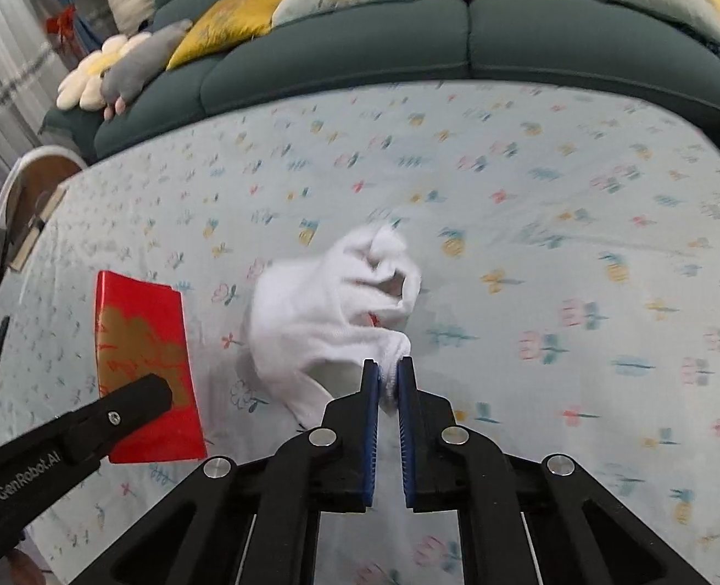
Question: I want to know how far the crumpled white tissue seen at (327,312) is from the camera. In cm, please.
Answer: About 15.2 centimetres

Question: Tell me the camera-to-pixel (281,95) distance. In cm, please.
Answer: About 68.5 centimetres

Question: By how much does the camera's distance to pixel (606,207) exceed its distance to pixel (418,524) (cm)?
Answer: About 4.8 centimetres

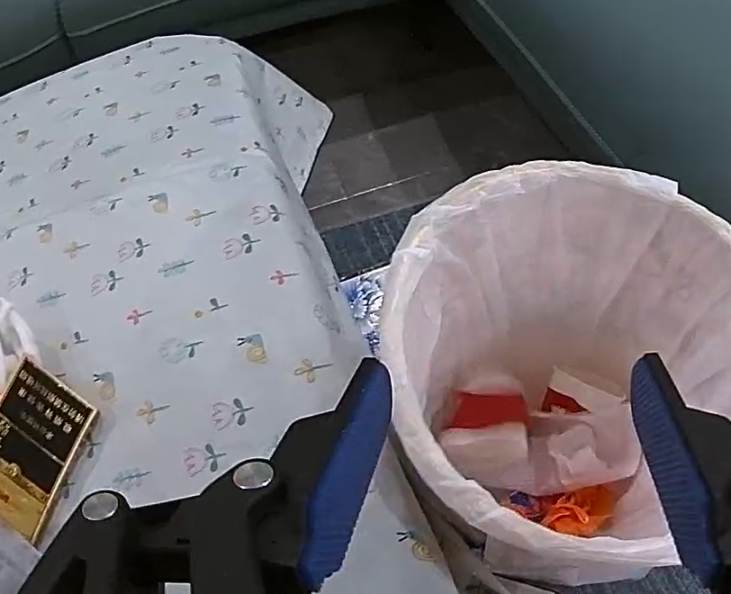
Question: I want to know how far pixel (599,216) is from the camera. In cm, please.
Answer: About 35.1 centimetres

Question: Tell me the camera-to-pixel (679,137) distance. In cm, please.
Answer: About 48.3 centimetres

